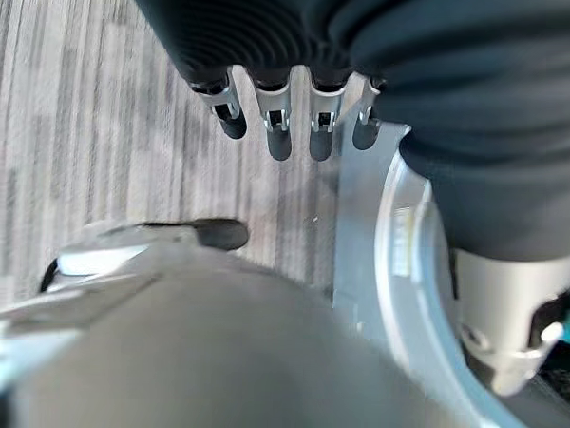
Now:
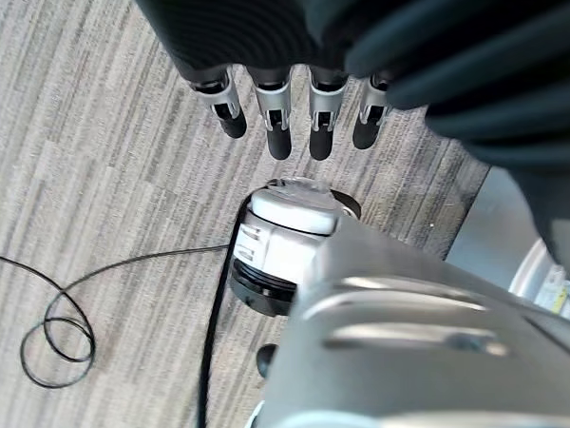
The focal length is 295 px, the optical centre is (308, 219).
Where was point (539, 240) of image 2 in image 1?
[381, 204]
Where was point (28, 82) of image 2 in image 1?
out of view
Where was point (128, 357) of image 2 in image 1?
out of view
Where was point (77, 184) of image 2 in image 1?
out of view
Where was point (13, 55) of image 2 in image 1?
out of view
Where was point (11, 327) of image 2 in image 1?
out of view
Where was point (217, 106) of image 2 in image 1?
on the gripper
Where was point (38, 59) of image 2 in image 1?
out of view
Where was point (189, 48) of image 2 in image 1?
on the gripper
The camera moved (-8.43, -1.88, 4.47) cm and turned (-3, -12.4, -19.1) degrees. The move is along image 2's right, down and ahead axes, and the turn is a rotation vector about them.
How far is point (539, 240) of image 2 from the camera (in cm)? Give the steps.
Same point in image 1: (381, 204)
Lens distortion: small
Corrected for the turn = (381, 204) rotated by (3, 12.4, 19.1) degrees = (456, 225)
Disparity in x = 456 − 539 = -83 px
Pixels from centre = 456 − 308 = 148 px
Depth = (focal length × move right − pixels from centre × move ahead) / disparity = (295 × (-8.43) − 148 × 4.47) / (-83) = (-2486.85 − 661.56) / (-83) = -3148.41 / (-83) = 37.9 cm
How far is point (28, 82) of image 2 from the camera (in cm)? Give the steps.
Same point in image 1: out of view, so can't triangulate
Depth by eye ≈ 57.2 cm
